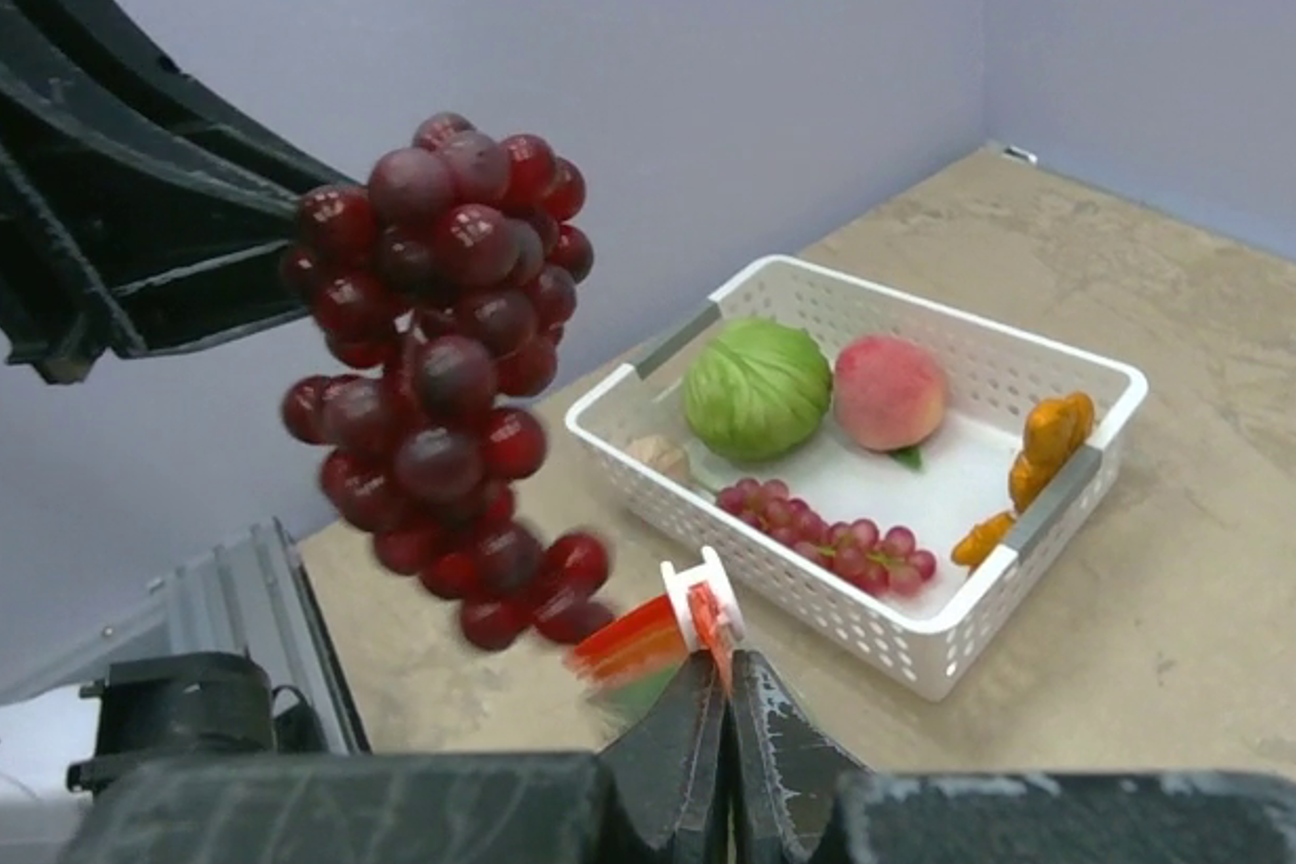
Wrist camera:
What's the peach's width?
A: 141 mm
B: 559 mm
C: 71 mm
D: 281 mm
C
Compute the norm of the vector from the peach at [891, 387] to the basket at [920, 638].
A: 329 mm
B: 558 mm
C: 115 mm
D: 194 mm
D
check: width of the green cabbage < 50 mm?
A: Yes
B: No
B
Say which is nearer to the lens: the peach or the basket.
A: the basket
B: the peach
A
